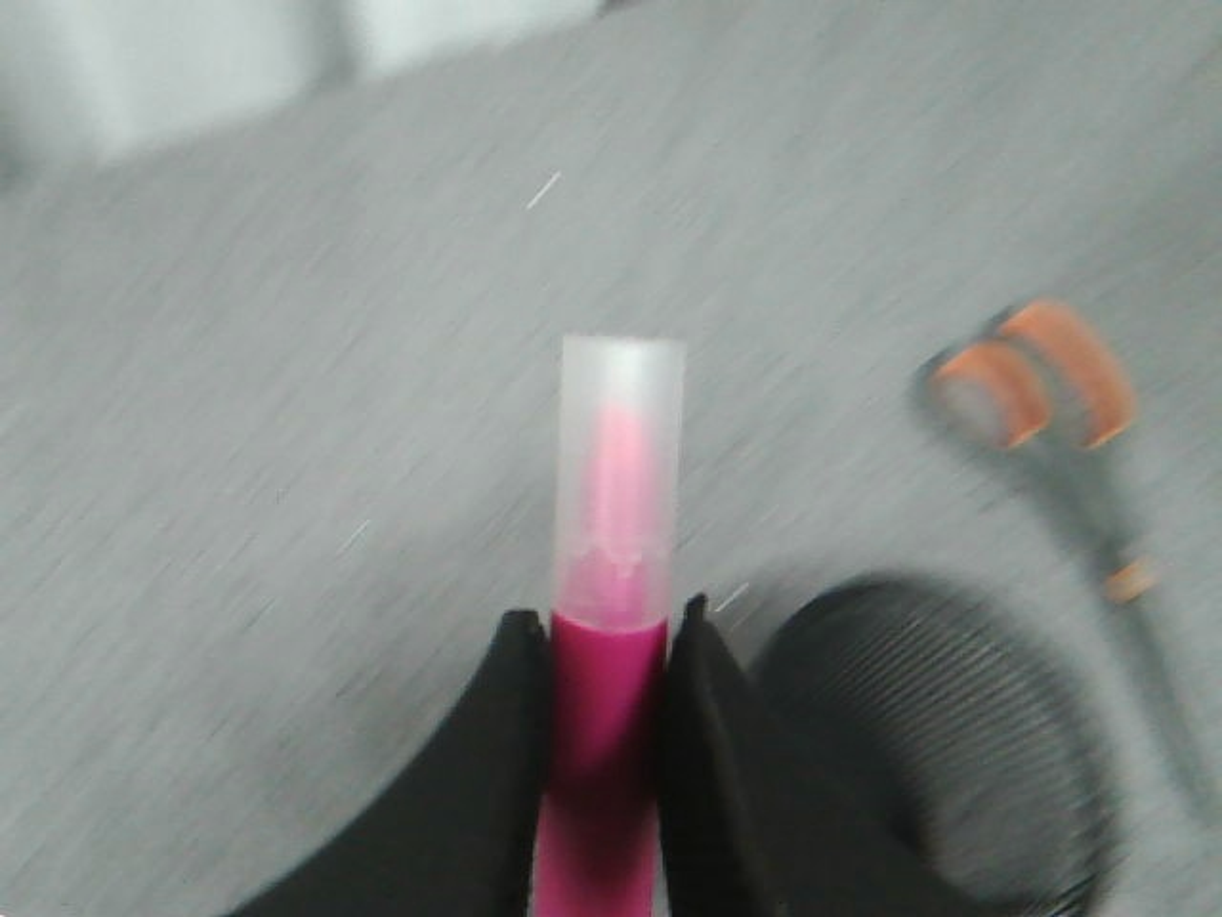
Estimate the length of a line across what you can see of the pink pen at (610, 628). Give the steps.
Actual size ≈ 1.3 cm
Endpoints: (552, 625), (665, 632)
Size in pixels = √((665 − 552)² + (632 − 625)²) = 113 px
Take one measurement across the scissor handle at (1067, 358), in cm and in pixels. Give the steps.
Actual size ≈ 6.5 cm
Endpoints: (1027, 305), (1121, 430)
Size in pixels = √((1121 − 1027)² + (430 − 305)²) = 156 px
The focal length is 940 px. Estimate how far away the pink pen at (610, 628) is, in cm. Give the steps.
Depth = focal length × actual size ÷ size in pixels = 940 × 1.3 ÷ 113 = 10.8 cm
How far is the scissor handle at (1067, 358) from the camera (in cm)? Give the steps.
Depth = focal length × actual size ÷ size in pixels = 940 × 6.5 ÷ 156 = 39.2 cm
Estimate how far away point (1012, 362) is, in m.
0.392
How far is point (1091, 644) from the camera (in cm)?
33.6
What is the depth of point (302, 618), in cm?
30.6
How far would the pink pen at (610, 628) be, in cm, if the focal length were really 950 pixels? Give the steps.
Depth = focal length × actual size ÷ size in pixels = 950 × 1.3 ÷ 113 = 10.9 cm
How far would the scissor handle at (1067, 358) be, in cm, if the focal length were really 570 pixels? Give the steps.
Depth = focal length × actual size ÷ size in pixels = 570 × 6.5 ÷ 156 = 23.8 cm
